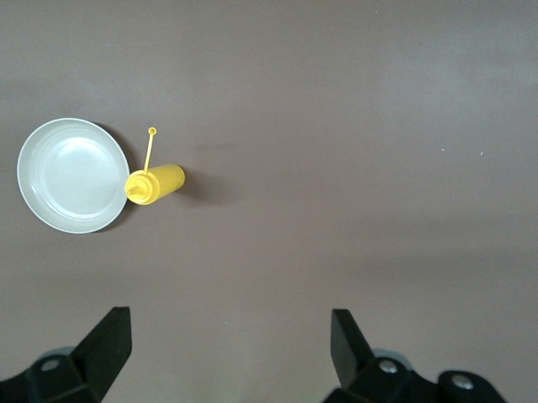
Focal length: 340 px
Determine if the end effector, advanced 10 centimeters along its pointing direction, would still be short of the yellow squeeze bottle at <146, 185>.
Yep.
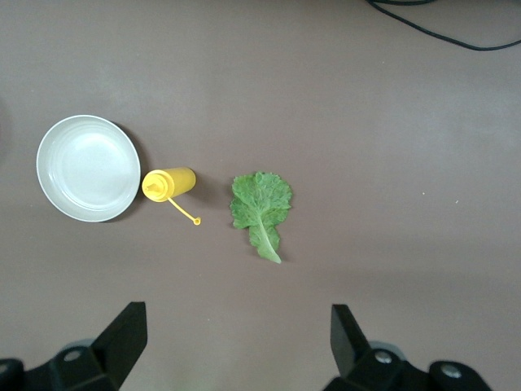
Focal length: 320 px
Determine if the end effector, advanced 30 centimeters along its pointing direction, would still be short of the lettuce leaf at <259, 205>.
Yep.
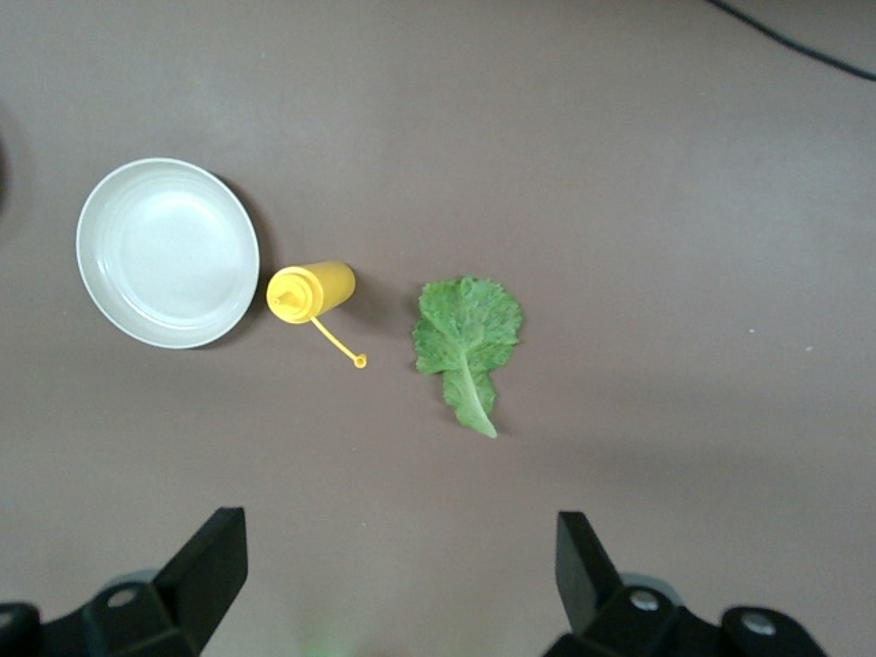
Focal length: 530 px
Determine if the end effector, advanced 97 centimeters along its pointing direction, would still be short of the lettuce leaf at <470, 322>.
Nope.
